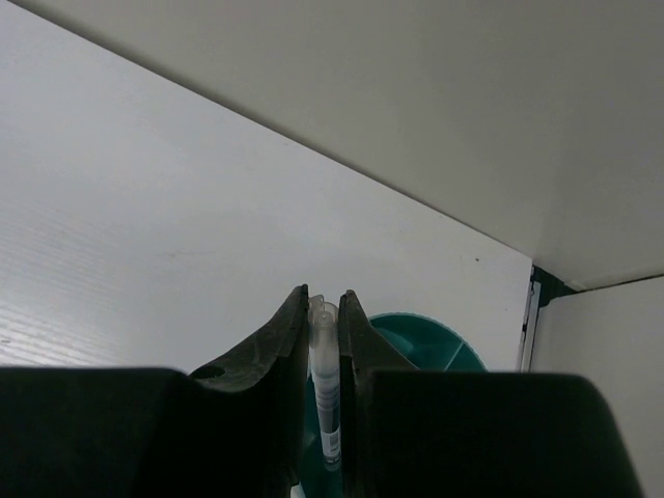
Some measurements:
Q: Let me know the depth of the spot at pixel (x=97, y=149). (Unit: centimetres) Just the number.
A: 33.0
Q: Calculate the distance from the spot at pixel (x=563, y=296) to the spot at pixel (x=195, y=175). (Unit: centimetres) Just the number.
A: 42.6
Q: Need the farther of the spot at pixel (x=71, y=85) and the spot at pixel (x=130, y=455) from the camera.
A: spot at pixel (x=71, y=85)
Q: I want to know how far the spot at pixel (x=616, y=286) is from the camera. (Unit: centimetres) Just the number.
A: 41.0
